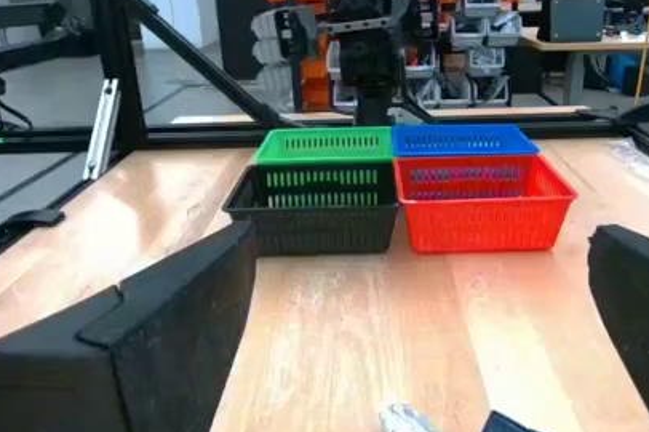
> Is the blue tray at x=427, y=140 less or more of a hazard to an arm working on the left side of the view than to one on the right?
less
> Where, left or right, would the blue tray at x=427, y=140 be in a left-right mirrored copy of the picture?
left
